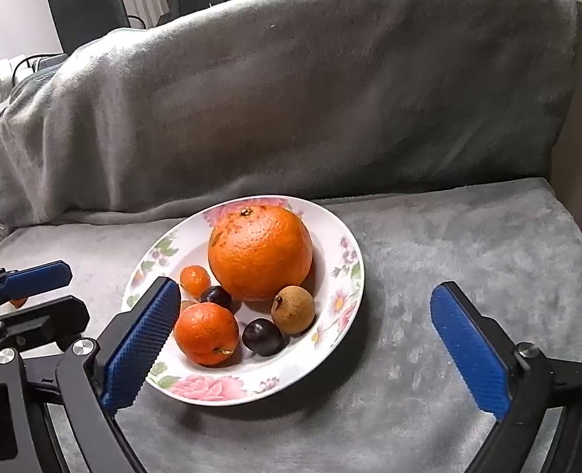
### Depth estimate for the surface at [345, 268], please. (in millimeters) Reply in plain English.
From the lens, the surface at [345, 268] is about 202 mm away.

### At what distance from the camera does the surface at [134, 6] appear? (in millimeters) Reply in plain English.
The z-distance from the camera to the surface at [134, 6] is 738 mm.

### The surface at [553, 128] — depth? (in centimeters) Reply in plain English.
The z-distance from the camera to the surface at [553, 128] is 19.8 cm.

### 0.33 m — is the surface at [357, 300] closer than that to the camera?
Yes

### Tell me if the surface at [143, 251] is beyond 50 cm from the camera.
No

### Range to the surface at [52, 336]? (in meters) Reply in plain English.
The camera is separated from the surface at [52, 336] by 0.109 m.

